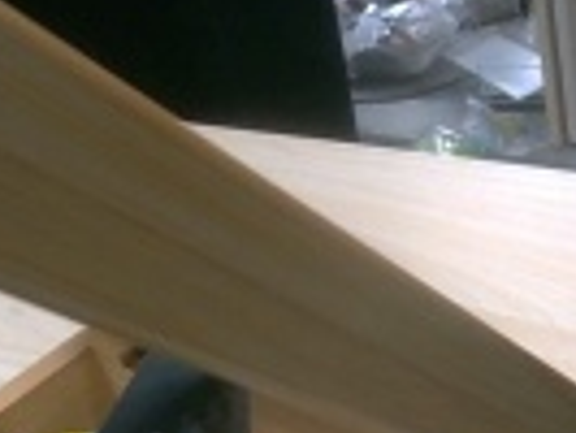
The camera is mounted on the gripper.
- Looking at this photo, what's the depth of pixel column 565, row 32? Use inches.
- 65 inches.
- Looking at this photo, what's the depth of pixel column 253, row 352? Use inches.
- 3 inches.
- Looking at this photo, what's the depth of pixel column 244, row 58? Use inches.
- 57 inches.
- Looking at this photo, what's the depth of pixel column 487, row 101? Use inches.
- 78 inches.
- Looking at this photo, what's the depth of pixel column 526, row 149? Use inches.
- 70 inches.
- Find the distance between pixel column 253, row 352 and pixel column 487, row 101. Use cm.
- 196 centimetres.
